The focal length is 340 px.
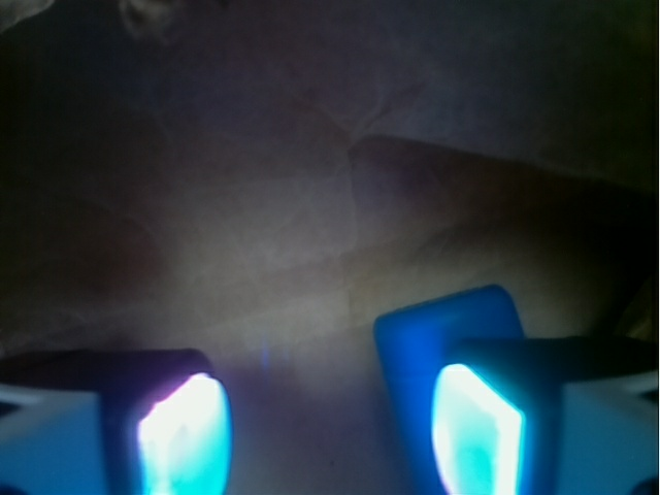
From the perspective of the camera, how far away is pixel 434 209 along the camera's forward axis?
82 mm

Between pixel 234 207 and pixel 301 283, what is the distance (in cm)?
2.5

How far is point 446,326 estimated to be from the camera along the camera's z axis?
8.2cm

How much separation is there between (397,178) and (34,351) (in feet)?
0.352

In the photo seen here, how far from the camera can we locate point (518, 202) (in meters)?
0.081

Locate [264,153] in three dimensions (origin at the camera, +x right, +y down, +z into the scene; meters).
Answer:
(-0.012, -0.024, 0.083)

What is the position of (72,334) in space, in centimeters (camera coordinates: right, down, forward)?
(-6.4, 2.2, 8.6)

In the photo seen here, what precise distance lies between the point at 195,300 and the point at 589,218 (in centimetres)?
10.0

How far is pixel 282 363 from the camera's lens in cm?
8.4

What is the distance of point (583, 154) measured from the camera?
78mm

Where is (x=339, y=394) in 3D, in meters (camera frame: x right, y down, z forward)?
(0.006, 0.035, 0.082)

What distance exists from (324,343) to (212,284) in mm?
31

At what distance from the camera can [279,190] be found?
84 millimetres

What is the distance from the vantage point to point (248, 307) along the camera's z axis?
0.279 feet

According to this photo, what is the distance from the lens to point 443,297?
0.270 ft

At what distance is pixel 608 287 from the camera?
77mm

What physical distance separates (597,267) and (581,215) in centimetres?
1.3
